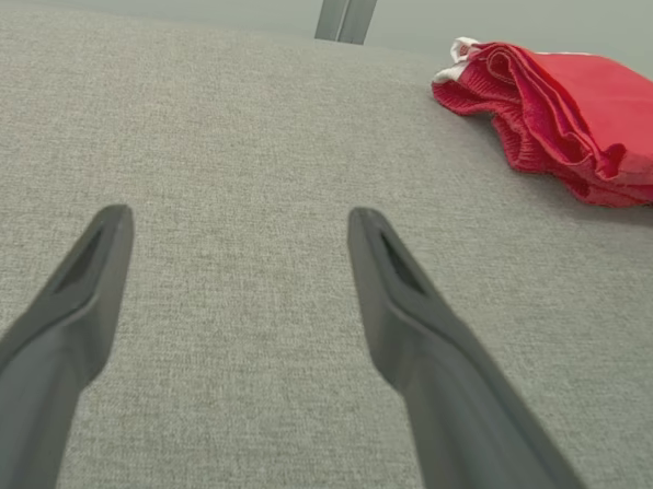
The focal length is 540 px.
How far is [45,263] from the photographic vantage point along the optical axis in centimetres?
20.1

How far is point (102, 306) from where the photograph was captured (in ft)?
0.264

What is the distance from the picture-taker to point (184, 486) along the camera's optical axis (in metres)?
0.168

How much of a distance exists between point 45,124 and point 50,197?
63mm

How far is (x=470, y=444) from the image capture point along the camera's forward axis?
7.0cm

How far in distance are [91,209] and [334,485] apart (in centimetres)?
14.9

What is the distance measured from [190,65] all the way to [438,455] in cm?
33.6

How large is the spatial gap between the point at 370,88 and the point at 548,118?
4.80 inches

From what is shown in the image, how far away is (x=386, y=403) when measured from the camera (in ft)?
0.681

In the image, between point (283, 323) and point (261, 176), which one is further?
point (261, 176)

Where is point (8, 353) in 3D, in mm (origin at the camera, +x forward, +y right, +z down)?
(67, -43, 15)

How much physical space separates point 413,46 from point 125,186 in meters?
0.670

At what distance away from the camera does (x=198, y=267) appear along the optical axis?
0.222 metres

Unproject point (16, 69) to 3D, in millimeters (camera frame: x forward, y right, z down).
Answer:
(298, -193, -110)

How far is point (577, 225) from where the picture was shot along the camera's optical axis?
31.2 cm

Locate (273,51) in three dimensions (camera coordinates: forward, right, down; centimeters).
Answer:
(41.1, -4.1, -15.3)

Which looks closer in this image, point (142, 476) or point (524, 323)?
point (142, 476)

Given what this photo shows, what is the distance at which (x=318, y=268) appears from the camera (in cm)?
24.0

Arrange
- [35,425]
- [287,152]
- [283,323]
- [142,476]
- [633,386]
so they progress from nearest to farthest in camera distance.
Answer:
[35,425]
[142,476]
[283,323]
[633,386]
[287,152]

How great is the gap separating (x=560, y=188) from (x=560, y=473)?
0.973ft

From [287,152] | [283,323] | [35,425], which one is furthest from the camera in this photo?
[287,152]

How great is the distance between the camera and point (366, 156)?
1.022 ft

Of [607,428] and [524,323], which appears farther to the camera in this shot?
[524,323]
